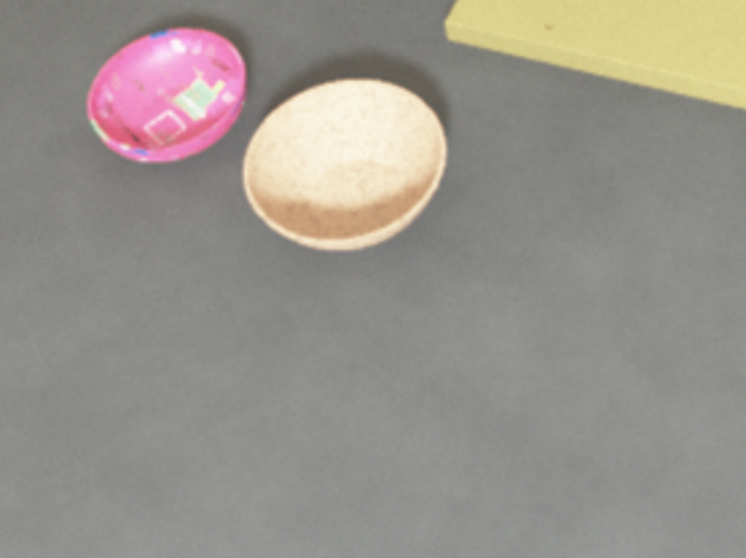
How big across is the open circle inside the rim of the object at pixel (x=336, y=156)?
106 millimetres

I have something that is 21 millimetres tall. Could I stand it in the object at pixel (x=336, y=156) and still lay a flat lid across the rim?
yes

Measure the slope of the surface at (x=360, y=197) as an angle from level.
0°

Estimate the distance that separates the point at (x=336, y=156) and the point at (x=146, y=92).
142 millimetres

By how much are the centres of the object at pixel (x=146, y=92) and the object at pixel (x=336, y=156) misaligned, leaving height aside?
137 millimetres

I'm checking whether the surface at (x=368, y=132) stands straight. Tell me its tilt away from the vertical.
38°

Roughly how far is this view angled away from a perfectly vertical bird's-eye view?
33°

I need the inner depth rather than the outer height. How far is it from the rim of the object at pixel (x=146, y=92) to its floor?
26 millimetres

